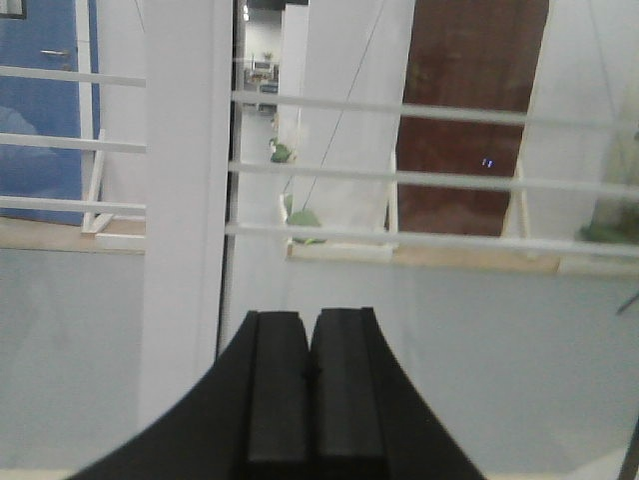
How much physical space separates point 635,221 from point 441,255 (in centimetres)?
22.2

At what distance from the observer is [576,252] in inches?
21.89

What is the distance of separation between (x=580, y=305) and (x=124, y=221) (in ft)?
1.715

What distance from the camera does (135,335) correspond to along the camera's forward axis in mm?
545

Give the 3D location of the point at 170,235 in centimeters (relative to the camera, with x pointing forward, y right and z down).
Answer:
(49.6, -13.8, 1.6)

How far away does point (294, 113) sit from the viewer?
485 mm

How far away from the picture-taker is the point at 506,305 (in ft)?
1.866

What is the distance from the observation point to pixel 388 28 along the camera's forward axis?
0.472 m

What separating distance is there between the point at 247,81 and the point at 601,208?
40.4cm

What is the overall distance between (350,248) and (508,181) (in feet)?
0.592

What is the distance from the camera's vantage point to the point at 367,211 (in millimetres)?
518

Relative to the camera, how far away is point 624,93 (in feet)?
1.663

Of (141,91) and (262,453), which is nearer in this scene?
(262,453)

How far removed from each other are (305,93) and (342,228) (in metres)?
0.144

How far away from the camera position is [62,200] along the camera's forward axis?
517 mm

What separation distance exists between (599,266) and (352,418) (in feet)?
1.916

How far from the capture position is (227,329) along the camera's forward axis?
21.89 inches

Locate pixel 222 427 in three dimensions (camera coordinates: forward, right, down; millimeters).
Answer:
(76, -13, 32)

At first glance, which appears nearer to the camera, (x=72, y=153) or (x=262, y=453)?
(x=262, y=453)

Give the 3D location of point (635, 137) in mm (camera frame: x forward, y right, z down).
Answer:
(519, 344, -86)

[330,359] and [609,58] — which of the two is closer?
[330,359]
